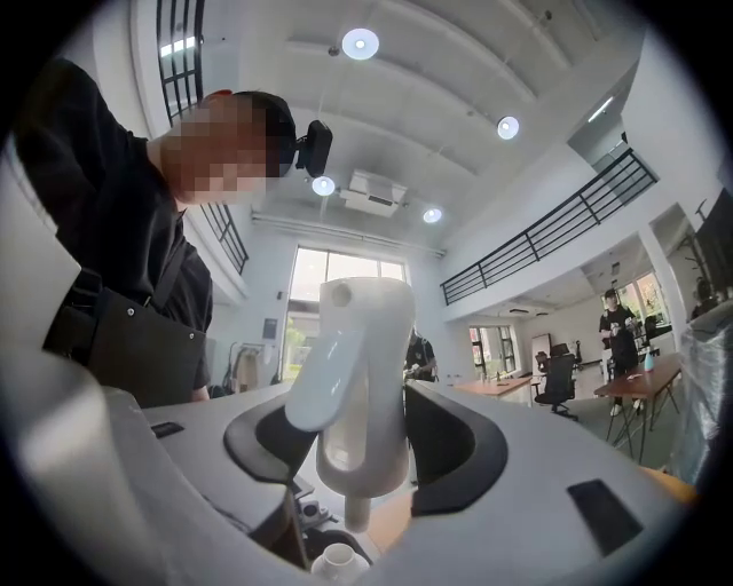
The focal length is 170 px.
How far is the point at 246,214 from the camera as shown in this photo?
14.076 feet

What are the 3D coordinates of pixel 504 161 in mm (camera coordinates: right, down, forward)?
(4512, -4223, 3883)

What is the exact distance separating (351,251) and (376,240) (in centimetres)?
99.9

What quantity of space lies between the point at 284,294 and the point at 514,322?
399.23 inches

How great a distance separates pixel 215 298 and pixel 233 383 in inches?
86.74

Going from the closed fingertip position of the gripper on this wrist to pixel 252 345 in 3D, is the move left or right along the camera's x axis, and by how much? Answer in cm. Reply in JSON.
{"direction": "left", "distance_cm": 292.0}

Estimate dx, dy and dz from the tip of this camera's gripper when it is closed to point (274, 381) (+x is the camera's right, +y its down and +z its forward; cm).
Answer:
(-230.9, 223.8, 372.1)

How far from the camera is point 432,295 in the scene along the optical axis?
21.272 feet

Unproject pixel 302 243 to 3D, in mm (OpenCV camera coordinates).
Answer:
(-2140, -1681, 5639)

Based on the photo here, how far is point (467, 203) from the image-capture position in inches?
220.22

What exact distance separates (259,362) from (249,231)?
3903mm

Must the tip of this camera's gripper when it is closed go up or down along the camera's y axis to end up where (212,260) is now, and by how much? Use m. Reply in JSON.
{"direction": "up", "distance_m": 0.645}

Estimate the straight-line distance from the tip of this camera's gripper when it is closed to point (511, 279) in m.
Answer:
5.781

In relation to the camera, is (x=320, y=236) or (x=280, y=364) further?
(x=320, y=236)

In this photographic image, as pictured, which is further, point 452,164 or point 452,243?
point 452,243

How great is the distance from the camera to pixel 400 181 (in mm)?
5099

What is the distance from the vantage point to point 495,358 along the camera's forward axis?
6506 millimetres

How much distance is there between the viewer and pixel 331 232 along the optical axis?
18.602 feet

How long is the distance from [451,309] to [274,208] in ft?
24.329

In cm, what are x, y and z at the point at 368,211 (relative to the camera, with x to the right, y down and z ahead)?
(10.1, -270.2, 545.5)

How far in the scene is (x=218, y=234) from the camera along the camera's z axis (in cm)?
293.9

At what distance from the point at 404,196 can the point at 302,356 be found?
6.228m

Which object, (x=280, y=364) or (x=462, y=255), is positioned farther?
(x=462, y=255)

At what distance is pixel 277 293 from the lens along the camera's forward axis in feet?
15.538

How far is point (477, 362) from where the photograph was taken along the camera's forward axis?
6.137 meters
